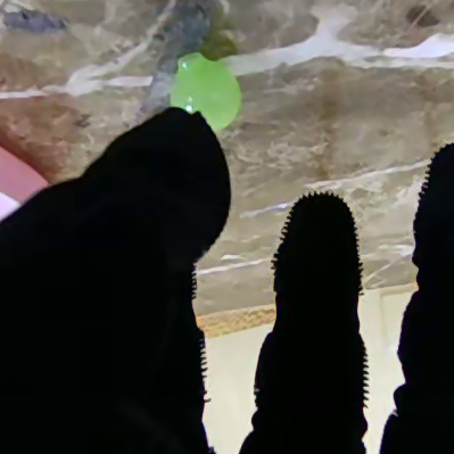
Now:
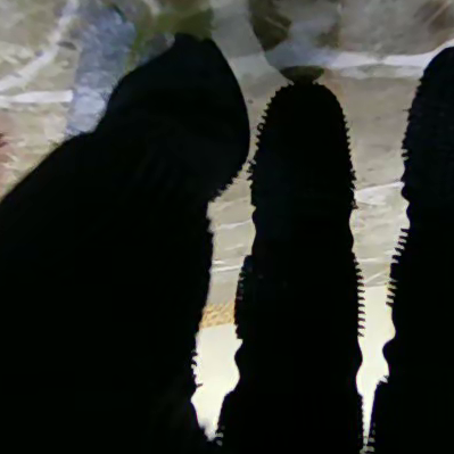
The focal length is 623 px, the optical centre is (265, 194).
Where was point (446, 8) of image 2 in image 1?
[427, 11]
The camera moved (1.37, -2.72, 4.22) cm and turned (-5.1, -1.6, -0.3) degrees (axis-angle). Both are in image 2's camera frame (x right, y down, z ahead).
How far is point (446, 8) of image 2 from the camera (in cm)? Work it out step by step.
Same point in image 1: (427, 11)
Lens distortion: small
With the camera's turn undone = (427, 11) rotated by (5.1, 1.6, 0.3) degrees = (452, -52)
Parallax in y = -52 − 8 = -60 px
Pixels from centre = -52 − 194 = -246 px
Depth = (focal length × move down − pixels from centre × move ahead) ÷ parallax = (623 × (-2.72) − (-246) × 4.22) ÷ (-60) = (-1694.56 − (-1038.12)) ÷ (-60) = -656.44 ÷ (-60) = 10.9 cm
